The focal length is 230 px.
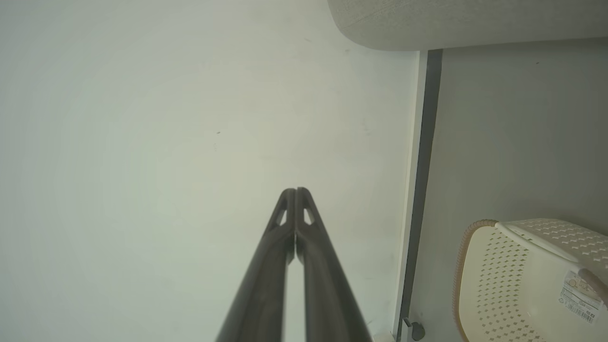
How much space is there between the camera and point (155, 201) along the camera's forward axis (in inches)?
23.26

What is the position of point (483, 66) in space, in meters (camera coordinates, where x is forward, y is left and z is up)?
(0.438, -0.349, 0.240)

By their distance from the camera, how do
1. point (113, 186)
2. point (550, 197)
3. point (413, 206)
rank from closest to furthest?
point (550, 197)
point (113, 186)
point (413, 206)

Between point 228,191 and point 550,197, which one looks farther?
point 228,191

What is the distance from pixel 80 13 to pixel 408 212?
92.4 cm

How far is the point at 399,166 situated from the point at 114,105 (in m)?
0.726

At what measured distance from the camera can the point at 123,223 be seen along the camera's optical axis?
59.8 centimetres

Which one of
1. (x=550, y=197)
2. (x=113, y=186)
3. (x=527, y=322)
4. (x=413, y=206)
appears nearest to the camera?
(x=550, y=197)

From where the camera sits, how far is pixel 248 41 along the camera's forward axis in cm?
49.2

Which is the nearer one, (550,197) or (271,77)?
(550,197)

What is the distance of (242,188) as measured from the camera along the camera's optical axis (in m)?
0.619

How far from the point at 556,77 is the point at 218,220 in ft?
2.435

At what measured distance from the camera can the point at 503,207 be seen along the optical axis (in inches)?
17.49

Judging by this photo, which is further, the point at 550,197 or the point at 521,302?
the point at 521,302

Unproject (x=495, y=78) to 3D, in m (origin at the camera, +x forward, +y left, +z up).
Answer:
(0.421, -0.357, 0.209)

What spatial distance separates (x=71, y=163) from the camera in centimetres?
51.9

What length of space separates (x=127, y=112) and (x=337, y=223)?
60.4 cm

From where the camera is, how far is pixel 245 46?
1.624ft

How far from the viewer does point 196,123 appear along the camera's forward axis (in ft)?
1.763

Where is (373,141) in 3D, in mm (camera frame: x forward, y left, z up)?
(633, -189, 132)

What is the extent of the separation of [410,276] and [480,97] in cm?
56.7

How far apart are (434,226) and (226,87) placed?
0.641 m

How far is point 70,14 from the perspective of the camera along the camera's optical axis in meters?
0.415
